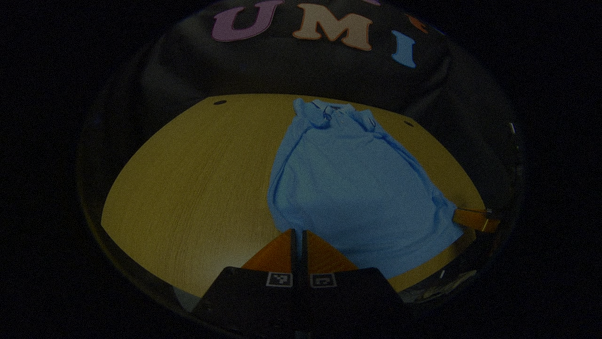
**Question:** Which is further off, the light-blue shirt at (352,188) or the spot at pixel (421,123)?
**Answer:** The spot at pixel (421,123).

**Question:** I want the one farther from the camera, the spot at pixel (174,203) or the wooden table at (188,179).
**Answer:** The wooden table at (188,179).

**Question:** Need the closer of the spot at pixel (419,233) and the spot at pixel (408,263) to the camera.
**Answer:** The spot at pixel (408,263).

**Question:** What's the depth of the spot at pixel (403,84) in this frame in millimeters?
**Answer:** 480 mm.

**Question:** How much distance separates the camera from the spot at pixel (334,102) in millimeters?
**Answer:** 540 mm.

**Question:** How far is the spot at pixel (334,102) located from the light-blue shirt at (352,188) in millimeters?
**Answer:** 475 mm.

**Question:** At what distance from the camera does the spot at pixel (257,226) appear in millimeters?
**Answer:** 167 mm.

